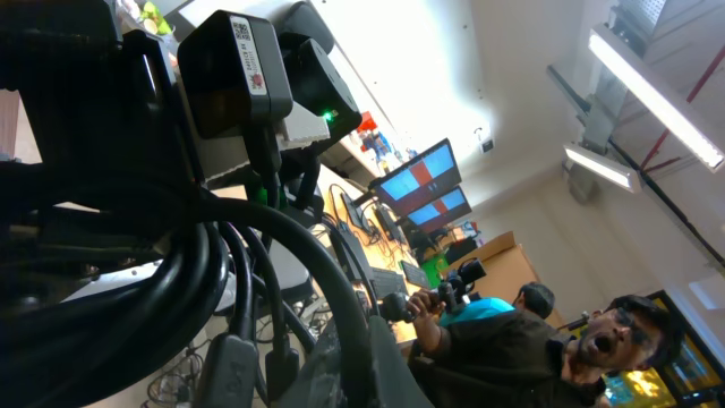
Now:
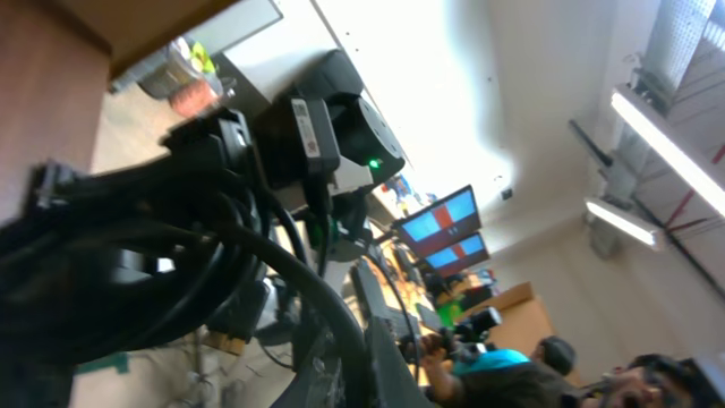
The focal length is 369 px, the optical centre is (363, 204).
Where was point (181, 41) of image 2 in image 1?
[129, 1]
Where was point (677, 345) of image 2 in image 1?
[650, 279]
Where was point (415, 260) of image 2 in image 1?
[397, 218]
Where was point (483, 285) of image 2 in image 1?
[467, 237]
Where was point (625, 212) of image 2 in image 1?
[602, 156]
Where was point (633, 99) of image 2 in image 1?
[611, 38]
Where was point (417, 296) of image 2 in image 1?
[401, 254]
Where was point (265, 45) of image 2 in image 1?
[224, 1]
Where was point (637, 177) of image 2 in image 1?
[614, 120]
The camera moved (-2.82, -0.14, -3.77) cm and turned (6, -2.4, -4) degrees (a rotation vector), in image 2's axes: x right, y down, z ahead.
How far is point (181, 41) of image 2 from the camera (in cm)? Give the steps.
Same point in image 1: (129, 1)
Lens distortion: small
Corrected for the turn = (129, 1) rotated by (-6, 2.4, 4) degrees = (173, 39)
Parallax in x = 173 - 181 = -8 px, too small to triangulate
Depth by eye ~ 211.9 cm
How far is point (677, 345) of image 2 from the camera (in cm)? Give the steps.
Same point in image 1: (650, 279)
Lens distortion: small
Corrected for the turn = (650, 279) rotated by (-6, 2.4, 4) degrees = (677, 346)
Parallax in y = 346 - 345 = 1 px, too small to triangulate
Depth by eye ~ 403.8 cm
